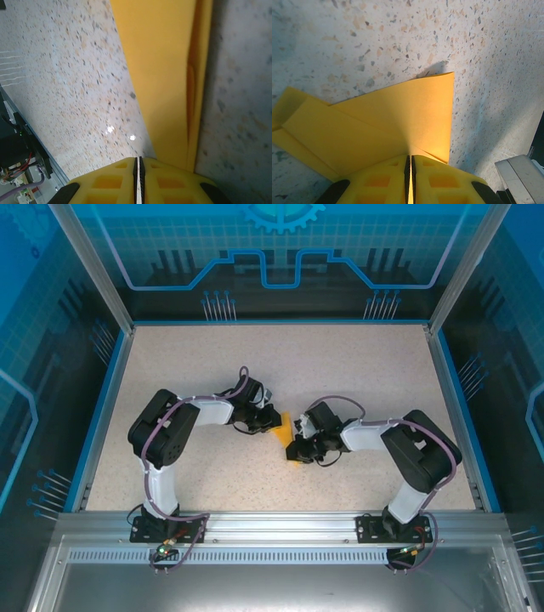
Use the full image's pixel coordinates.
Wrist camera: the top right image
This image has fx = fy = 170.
lens-to-point [373, 144] distance: 7.2 cm.
lens-to-paper at [400, 115] distance: 7.8 cm.
lens-to-point [446, 116] distance: 10.5 cm.
lens-to-point [452, 79] distance: 9.8 cm.
lens-to-point [511, 112] distance: 22.9 cm.
lens-to-point [388, 115] distance: 7.4 cm.
camera range to point [428, 25]: 7.6 cm.
point [519, 131] distance to camera: 31.1 cm.
